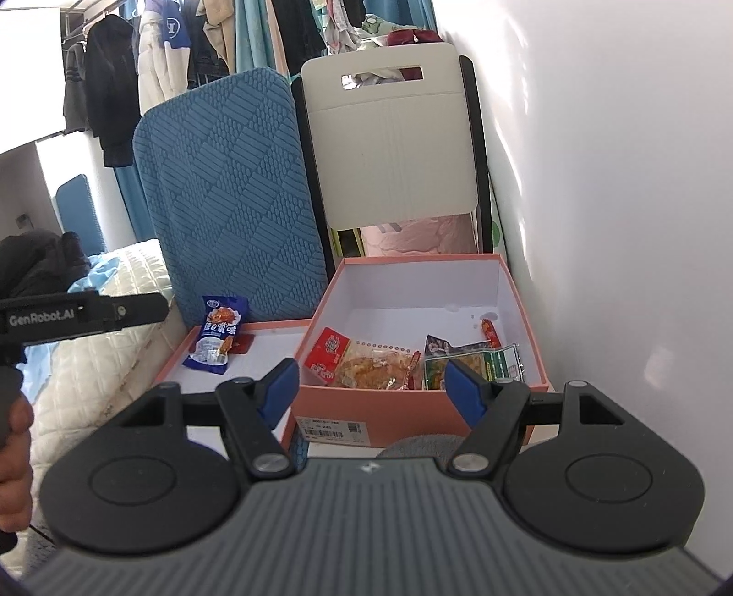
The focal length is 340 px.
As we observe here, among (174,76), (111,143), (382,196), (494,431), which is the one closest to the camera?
(494,431)

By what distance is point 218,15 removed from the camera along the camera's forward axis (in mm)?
974

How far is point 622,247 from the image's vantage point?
1.472ft

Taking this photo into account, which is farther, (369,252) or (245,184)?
(369,252)

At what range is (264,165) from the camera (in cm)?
55.1

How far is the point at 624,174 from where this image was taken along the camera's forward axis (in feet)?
1.327

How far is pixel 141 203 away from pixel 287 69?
1.858 m

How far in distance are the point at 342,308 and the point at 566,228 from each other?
50.8 cm

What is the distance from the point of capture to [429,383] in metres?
0.444

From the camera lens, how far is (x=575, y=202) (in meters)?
0.589

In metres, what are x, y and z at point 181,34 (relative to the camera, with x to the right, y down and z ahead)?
(-0.805, -1.050, 0.933)

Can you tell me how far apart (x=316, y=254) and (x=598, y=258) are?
534mm

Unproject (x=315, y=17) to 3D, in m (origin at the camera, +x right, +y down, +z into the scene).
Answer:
(-0.251, -1.141, 1.080)

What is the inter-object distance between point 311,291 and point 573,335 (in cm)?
58.2

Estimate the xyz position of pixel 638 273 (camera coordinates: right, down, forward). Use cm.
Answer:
(41.4, -2.1, 41.1)

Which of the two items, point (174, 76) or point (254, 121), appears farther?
point (174, 76)

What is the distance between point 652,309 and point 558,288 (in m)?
0.357

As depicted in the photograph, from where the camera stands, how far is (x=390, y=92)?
0.542 metres

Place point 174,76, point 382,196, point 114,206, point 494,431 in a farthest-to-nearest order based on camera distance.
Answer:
point 114,206 > point 174,76 > point 382,196 > point 494,431

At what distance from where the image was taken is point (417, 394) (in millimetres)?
336

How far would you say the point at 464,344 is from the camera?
0.560 m

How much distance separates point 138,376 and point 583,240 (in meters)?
0.907

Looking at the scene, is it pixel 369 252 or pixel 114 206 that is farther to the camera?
pixel 114 206
